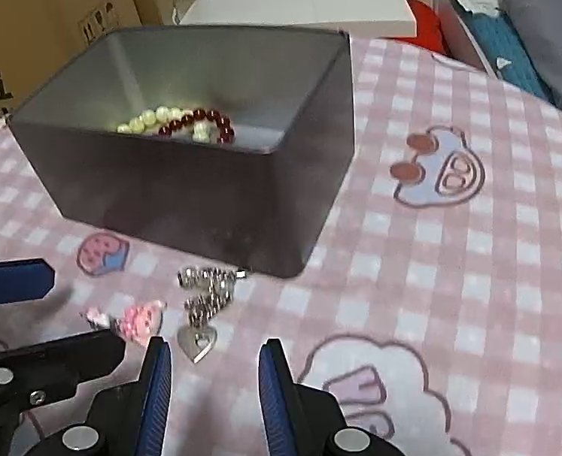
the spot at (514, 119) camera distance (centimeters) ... 24.9
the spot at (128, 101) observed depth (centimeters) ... 27.0
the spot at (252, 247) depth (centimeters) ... 18.4
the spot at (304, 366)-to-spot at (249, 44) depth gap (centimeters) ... 5.4
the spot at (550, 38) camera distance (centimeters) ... 72.3
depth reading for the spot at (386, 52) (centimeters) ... 30.5
